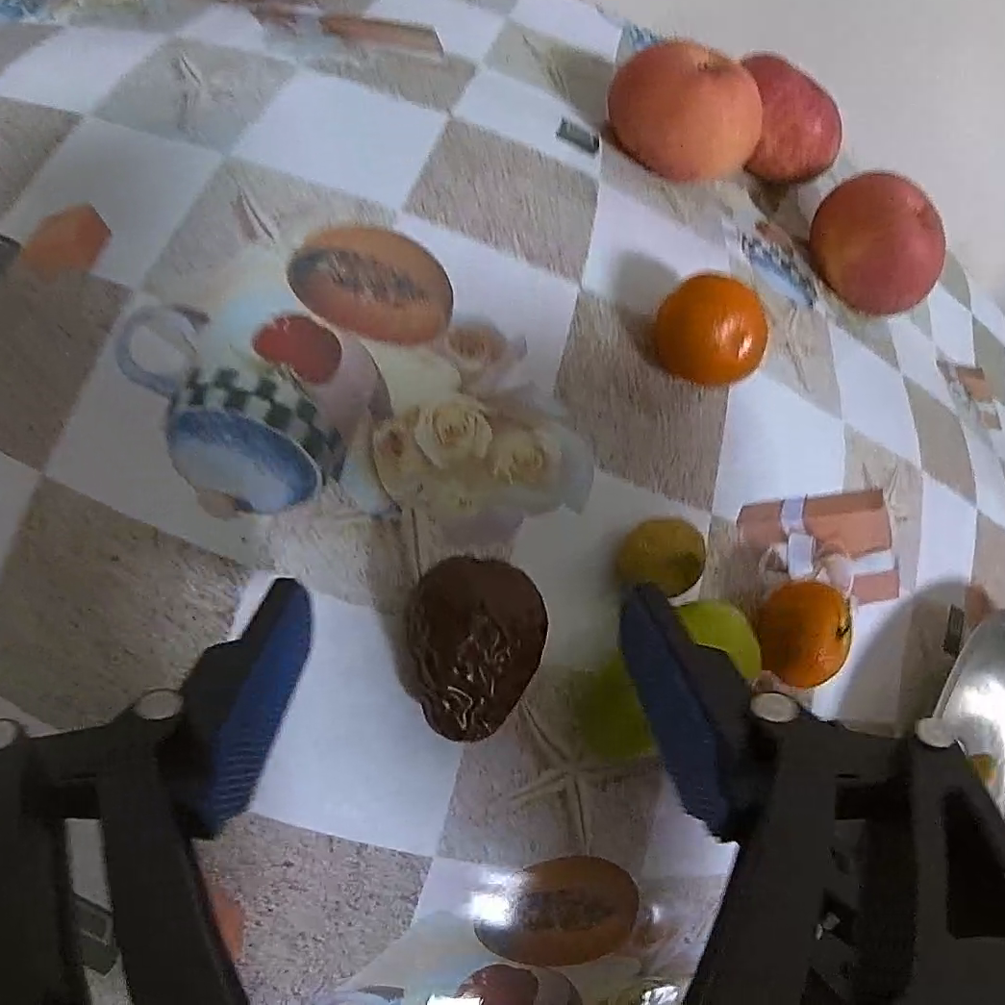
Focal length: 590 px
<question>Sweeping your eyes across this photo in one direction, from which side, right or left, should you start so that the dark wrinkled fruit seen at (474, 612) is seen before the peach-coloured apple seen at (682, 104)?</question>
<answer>Left</answer>
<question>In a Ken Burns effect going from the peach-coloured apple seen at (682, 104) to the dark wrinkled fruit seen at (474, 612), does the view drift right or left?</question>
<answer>Left</answer>
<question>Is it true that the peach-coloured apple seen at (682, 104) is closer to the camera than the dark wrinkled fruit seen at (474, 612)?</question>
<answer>No</answer>
